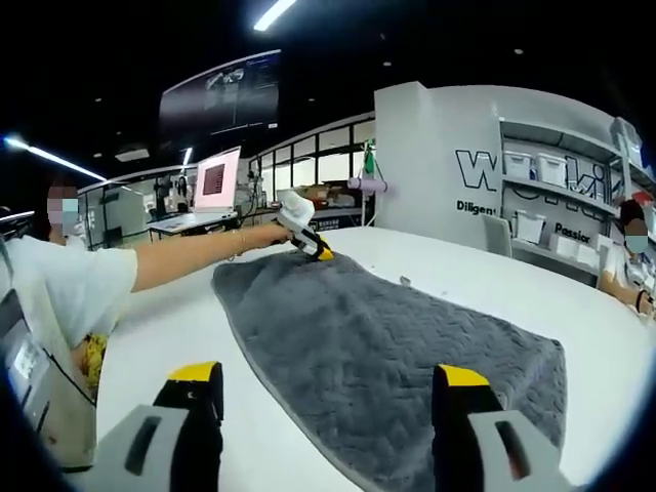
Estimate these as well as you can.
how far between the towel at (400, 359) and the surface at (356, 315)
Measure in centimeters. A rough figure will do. 11 cm
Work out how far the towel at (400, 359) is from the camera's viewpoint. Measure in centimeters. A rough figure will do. 23 cm
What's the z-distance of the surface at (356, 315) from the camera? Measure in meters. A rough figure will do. 0.32 m
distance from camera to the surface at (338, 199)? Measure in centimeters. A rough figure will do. 275 cm
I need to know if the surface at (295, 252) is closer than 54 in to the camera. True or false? true
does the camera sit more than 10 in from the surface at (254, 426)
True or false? false
